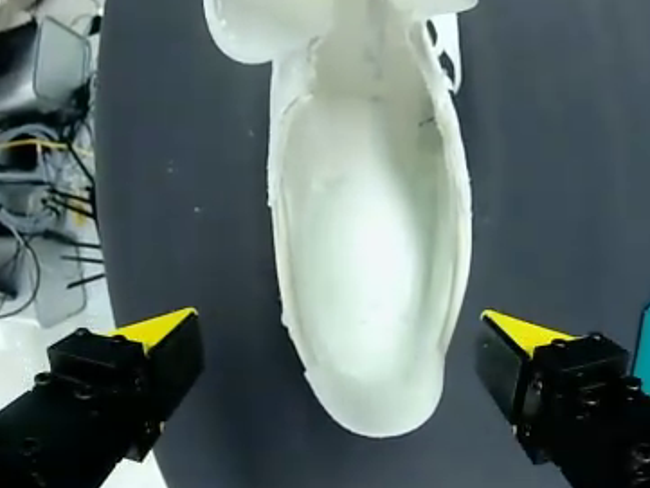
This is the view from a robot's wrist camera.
Point (193,281) lies at roughly 237 mm from the camera.
Checking point (65,89) against point (150,87), the one with less depth is point (150,87).
Point (285,328) is at a depth of 239 mm.
In this image, the depth of point (281,386) is roughly 246 mm.
The Euclidean distance from point (281,386) to point (285,328) measures 43 mm.
Point (251,400) appears at a camera distance of 248 mm.
Relative to the camera, point (580,289) sits at a depth of 232 mm.
